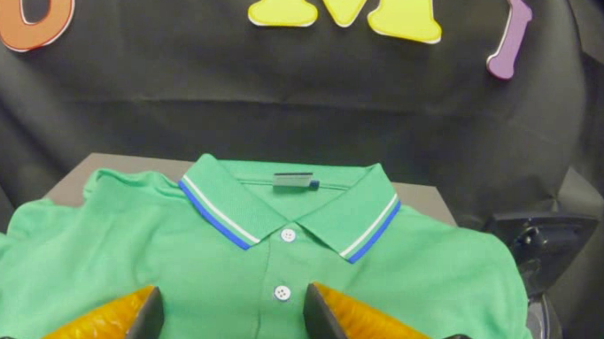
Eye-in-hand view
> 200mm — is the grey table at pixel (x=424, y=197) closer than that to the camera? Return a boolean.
false
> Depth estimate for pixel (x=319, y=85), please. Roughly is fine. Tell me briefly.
The camera depth at pixel (x=319, y=85) is 521mm.
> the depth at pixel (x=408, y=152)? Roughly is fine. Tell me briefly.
Pixel (x=408, y=152) has a depth from the camera of 644mm.
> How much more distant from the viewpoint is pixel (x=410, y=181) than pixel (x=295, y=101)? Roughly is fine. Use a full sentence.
The distance from the camera to pixel (x=410, y=181) exceeds that to pixel (x=295, y=101) by 167mm.
